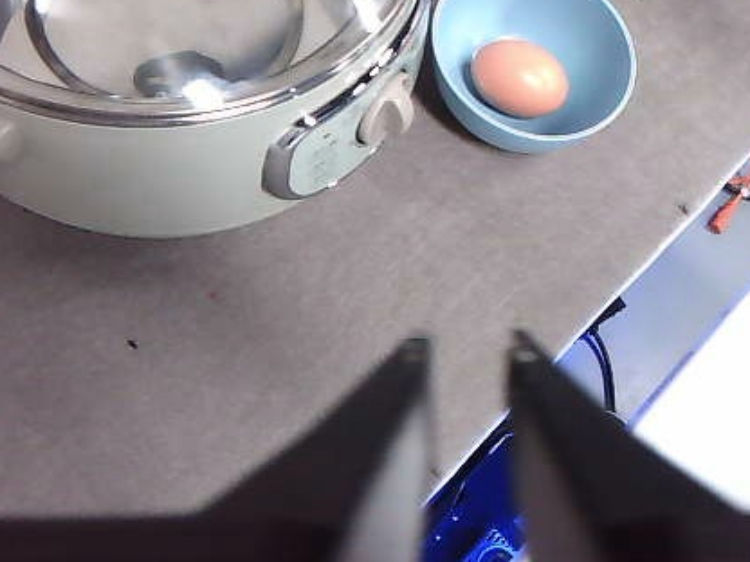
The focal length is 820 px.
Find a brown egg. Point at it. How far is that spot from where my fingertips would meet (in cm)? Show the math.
Where the fingertips would meet: at (476, 388), depth ~ 12.3 cm
Brown egg: at (518, 74), depth ~ 46.3 cm
Forward = object depth - fingertip depth = 46.3 - 12.3 = 34.0 cm
Right of the fingertips ~ 2.7 cm
Down from the fingertips ~ -9.6 cm
Total distance = sqrt(forward**2 + right**2 + down**2) = sqrt(34.0**2 + 2.7**2 + (-9.6)**2) = 35.4 cm
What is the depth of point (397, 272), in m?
0.440
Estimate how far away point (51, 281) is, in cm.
40.0
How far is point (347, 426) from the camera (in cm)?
9.6
